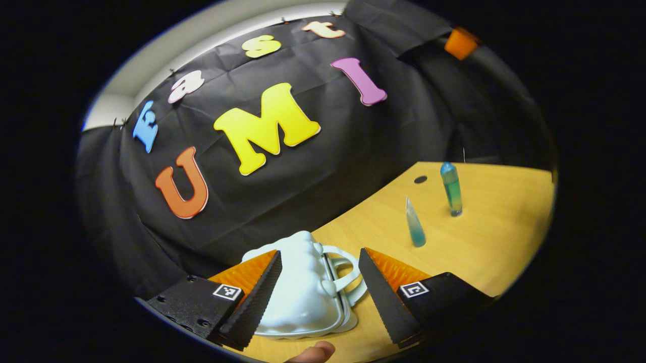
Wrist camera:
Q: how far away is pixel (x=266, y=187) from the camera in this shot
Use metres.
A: 0.557 metres
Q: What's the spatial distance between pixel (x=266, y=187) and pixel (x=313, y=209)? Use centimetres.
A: 19.6 centimetres
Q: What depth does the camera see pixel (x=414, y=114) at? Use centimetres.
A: 57.9 centimetres
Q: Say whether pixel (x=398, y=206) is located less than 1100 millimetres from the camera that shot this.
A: yes
